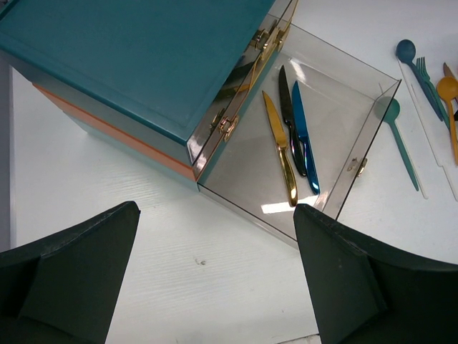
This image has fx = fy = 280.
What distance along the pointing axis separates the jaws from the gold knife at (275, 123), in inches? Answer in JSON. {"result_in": 12}
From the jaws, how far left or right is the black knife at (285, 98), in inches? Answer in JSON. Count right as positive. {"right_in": 4}
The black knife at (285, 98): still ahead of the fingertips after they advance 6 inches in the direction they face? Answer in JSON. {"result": true}
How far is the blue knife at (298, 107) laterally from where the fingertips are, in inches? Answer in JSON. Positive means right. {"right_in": 5}
